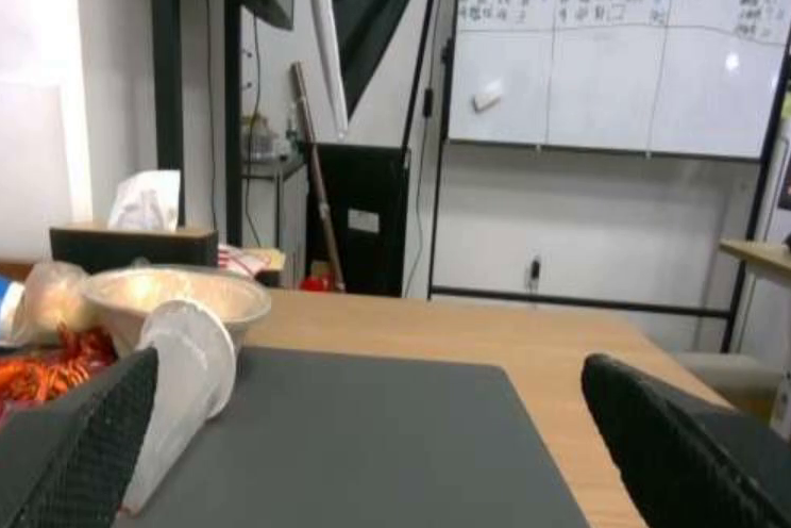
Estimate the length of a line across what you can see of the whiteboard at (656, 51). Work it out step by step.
True size ≈ 141.9 cm
Opposite edges: (456, 39), (782, 59)
Size in pixels = √((782 − 456)² + (59 − 39)²) = 327 px
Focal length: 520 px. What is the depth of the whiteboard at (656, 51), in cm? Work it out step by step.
Distance from the camera = focal length × true size / size in pixels = 520 × 141.9 / 327 = 225.7 cm
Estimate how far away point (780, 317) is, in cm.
251.2
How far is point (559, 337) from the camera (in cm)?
69.3
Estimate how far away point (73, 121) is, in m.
0.800
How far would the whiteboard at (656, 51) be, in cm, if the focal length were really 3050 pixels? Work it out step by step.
Distance from the camera = focal length × true size / size in pixels = 3050 × 141.9 / 327 = 1323.5 cm
